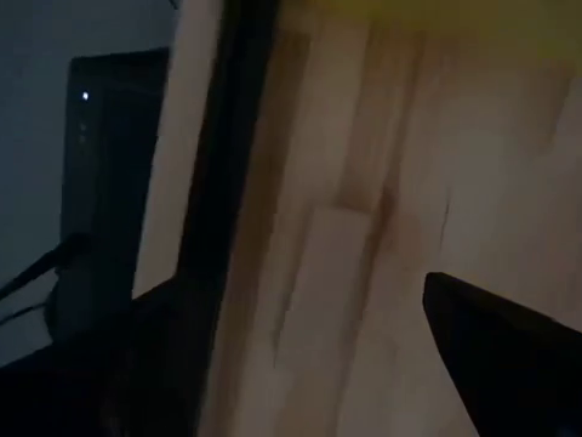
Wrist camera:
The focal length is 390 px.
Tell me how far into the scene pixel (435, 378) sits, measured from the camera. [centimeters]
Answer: 18.9 centimeters
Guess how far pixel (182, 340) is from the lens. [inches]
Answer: 3.3 inches
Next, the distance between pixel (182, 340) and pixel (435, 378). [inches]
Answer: 5.9 inches
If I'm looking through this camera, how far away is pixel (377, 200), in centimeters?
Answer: 17.8 centimeters
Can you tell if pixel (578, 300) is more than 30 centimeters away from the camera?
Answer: nope
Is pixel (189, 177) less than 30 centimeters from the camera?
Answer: yep
